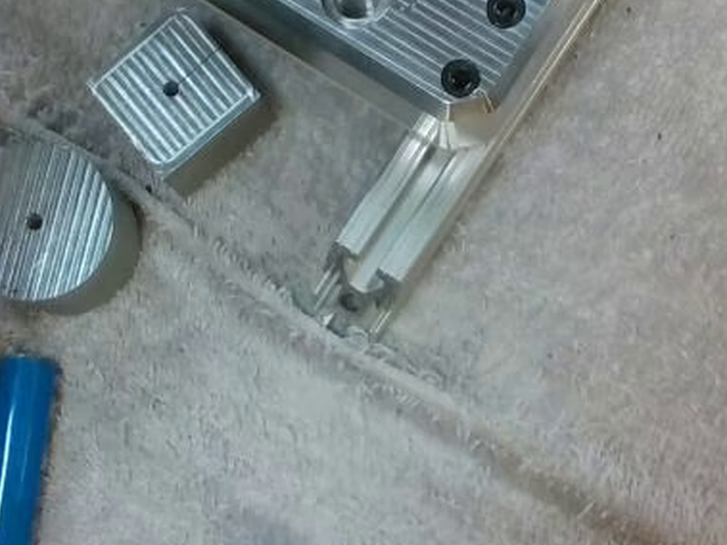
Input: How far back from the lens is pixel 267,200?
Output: 37.2 cm
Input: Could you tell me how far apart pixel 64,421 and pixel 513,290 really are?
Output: 14.7 cm
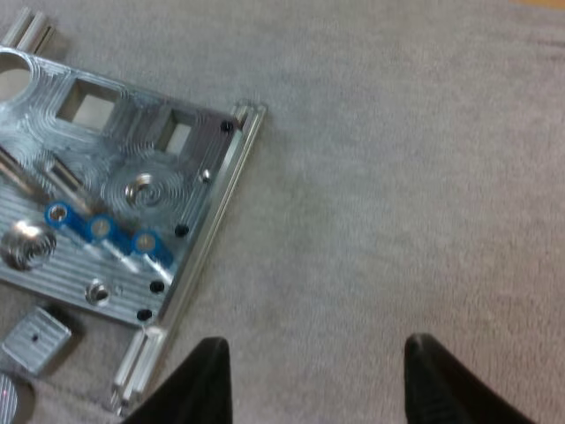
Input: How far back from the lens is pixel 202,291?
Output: 44.0 cm
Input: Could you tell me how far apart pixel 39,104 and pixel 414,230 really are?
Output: 32.3 cm
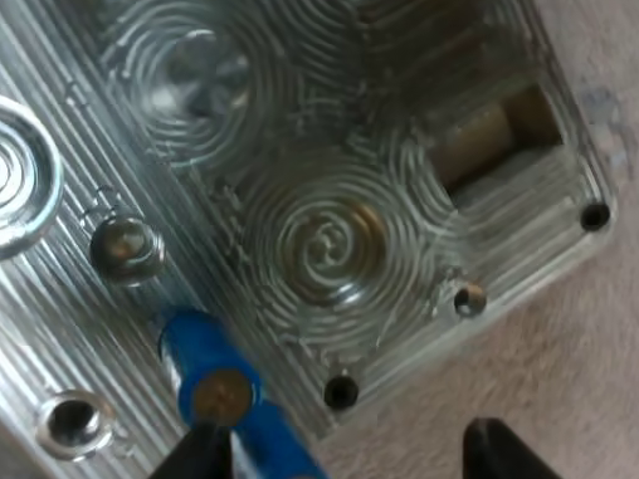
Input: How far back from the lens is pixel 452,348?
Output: 22.7 cm
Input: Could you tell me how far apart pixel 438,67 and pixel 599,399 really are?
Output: 17.0 cm
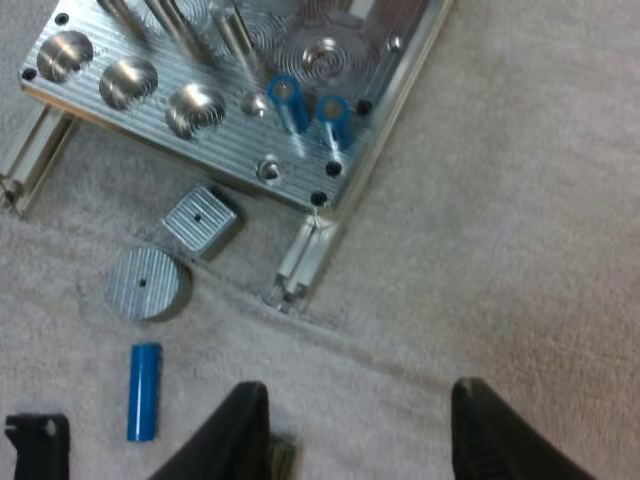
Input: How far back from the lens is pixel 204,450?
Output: 7.9 cm
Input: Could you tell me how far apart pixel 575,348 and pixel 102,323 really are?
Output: 32.2 cm
